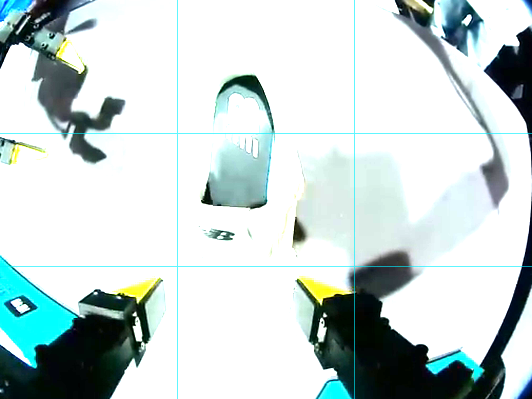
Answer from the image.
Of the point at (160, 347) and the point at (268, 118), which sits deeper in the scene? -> The point at (160, 347)
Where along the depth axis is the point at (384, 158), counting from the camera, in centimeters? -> 24.2 cm
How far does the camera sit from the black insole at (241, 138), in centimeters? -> 19.5 cm
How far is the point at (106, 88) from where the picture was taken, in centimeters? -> 22.7 cm
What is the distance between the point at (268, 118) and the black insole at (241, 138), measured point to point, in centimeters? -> 3.1 cm
